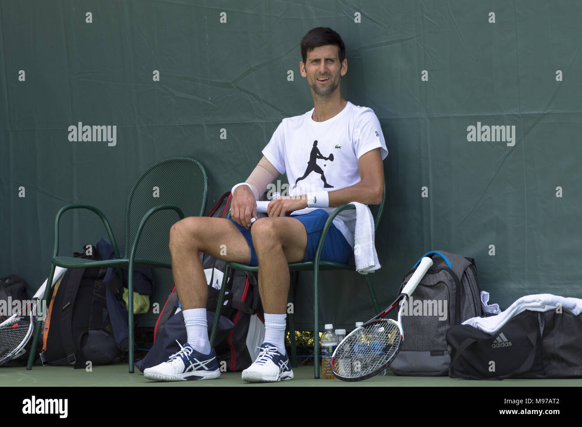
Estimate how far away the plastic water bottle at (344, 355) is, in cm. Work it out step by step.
Edge pixels: (341, 329), (345, 376)
Actual size ≈ 19.8 cm
Size in pixels = √((345 − 341)² + (376 − 329)²) = 47 px
Focal length ≈ 1430 px
Depth = focal length × actual size / size in pixels = 1430 × 19.8 / 47 = 602.4 cm
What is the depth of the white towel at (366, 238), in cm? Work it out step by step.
Edge pixels: (358, 202), (369, 273)
Actual size ≈ 33.6 cm
Size in pixels = √((369 − 358)² + (273 − 202)²) = 72 px
Depth = focal length × actual size / size in pixels = 1430 × 33.6 / 72 = 667.3 cm
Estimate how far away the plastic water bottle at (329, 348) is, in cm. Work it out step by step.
Edge pixels: (328, 323), (328, 379)
Actual size ≈ 26.1 cm
Size in pixels = 379 − 323 = 56 px
Depth = focal length × actual size / size in pixels = 1430 × 26.1 / 56 = 666.5 cm
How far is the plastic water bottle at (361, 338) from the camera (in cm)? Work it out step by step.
Edge pixels: (360, 321), (358, 371)
Actual size ≈ 21.0 cm
Size in pixels = √((360 − 358)² + (371 − 321)²) = 50 px
Depth = focal length × actual size / size in pixels = 1430 × 21.0 / 50 = 600.6 cm
